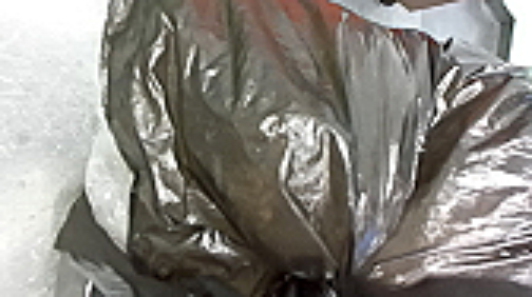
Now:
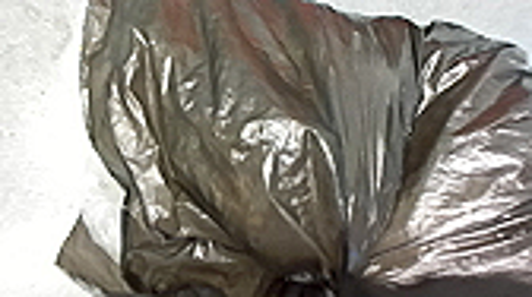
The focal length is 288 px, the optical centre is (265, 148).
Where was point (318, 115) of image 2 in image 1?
moved
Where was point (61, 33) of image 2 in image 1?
out of view
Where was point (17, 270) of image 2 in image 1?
out of view
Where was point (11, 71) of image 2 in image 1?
out of view
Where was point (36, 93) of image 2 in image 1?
out of view
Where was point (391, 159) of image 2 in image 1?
moved
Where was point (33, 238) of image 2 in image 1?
out of view
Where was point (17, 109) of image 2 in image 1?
out of view
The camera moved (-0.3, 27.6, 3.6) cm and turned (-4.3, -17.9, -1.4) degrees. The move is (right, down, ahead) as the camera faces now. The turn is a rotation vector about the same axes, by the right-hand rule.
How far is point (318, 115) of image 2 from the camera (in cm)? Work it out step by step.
In image 1: it moved, so can't triangulate
Depth ≈ 12.3 cm
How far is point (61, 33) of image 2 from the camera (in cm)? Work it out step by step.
In image 1: out of view, so can't triangulate
Depth ≈ 60.0 cm
